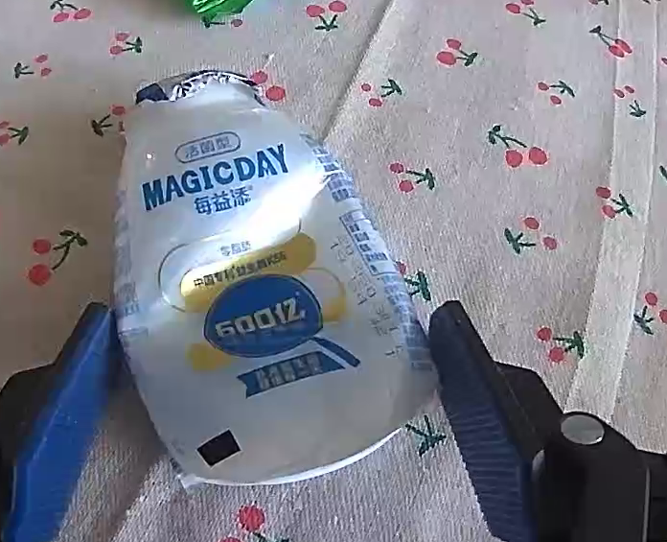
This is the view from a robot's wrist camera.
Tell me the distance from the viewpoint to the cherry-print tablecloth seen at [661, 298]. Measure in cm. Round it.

14 cm.

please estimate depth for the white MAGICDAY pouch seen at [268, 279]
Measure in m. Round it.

About 0.12 m.

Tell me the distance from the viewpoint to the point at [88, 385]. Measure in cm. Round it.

About 10 cm from the camera.

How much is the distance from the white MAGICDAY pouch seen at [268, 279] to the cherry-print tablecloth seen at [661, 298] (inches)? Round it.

About 4 in, straight-line.

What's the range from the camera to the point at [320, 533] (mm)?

It's 109 mm away.

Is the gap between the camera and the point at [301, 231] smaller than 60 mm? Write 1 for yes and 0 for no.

0

